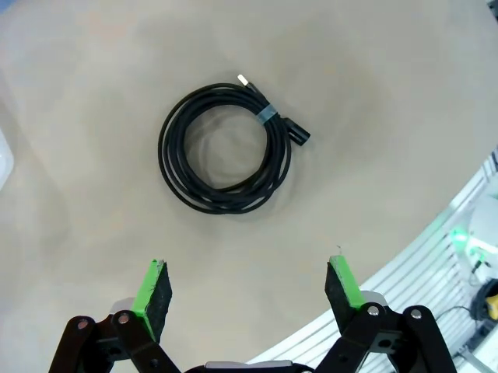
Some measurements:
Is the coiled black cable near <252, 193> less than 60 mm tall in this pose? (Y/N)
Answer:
Y.
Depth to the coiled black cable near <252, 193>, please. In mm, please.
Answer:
Approx. 276 mm.
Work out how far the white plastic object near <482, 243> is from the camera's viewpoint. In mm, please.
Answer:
Approx. 454 mm.
